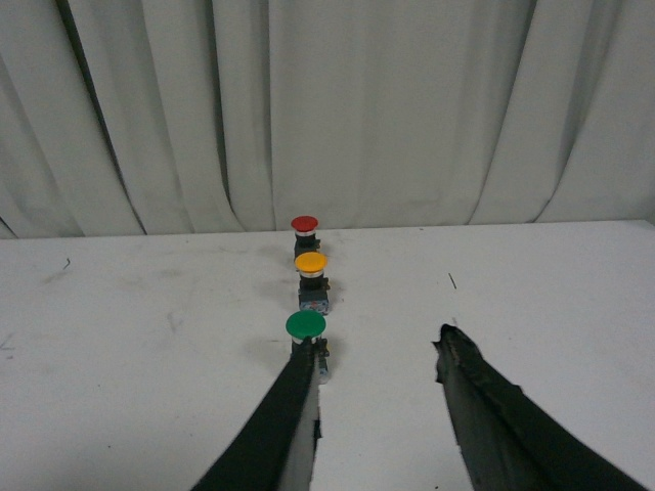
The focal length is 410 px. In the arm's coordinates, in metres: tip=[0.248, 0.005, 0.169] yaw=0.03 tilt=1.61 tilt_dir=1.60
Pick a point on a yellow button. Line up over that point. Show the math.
Yellow button: at (312, 277)
Spot straight below the gripper: below the picture
Gap right in the picture: about -0.033 m
Gap up in the picture: about 0.329 m
Picture right, in the arm's axes = (cos(yaw), sin(yaw)) = (cos(0.03), sin(0.03)) = (1.000, 0.030)
Picture up, in the arm's axes = (-sin(yaw), cos(yaw)) = (-0.030, 1.000)
Move = gap right * picture right + gap up * picture up = -0.033 * (1.000, 0.030) + 0.329 * (-0.030, 1.000) = (-0.043, 0.328) m
Target = tip + move = (0.248, 0.005) + (-0.043, 0.328) = (0.205, 0.333) m
Length of the move = sqrt((-0.043)^2 + 0.328^2) = 0.331 m
Lined up before moving (within 0.02 m)? 0.331 >= 0.02, so no
